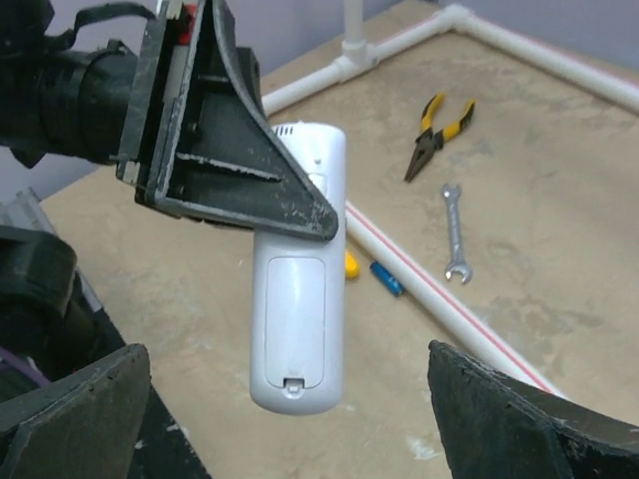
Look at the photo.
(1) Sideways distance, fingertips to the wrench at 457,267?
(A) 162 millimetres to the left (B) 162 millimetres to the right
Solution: (B)
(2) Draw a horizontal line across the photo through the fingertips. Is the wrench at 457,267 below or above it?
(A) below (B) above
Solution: (B)
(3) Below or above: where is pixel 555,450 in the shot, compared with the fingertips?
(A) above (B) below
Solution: (B)
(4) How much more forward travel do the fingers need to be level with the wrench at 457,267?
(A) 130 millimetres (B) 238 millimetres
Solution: (B)
